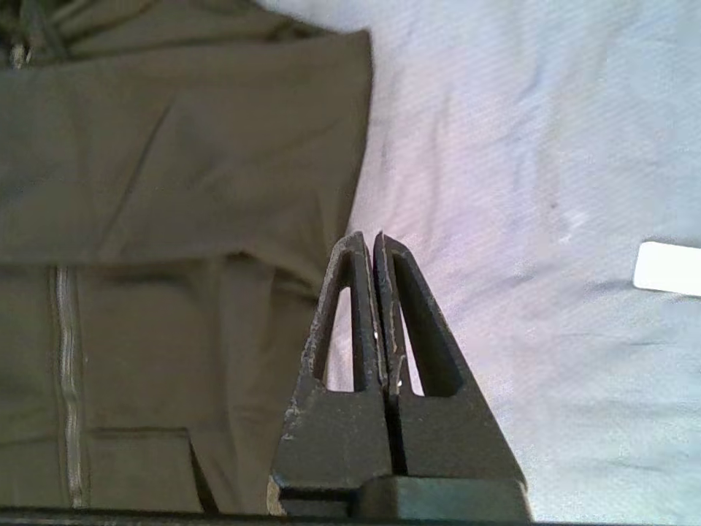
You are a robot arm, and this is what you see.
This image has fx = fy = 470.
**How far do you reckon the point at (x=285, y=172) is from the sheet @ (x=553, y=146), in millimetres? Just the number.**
256

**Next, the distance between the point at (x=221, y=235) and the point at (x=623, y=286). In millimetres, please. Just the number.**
381

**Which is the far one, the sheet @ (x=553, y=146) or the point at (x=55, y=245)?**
sheet @ (x=553, y=146)

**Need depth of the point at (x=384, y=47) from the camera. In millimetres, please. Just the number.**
413

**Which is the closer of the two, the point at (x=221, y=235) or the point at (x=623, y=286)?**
point at (x=221, y=235)

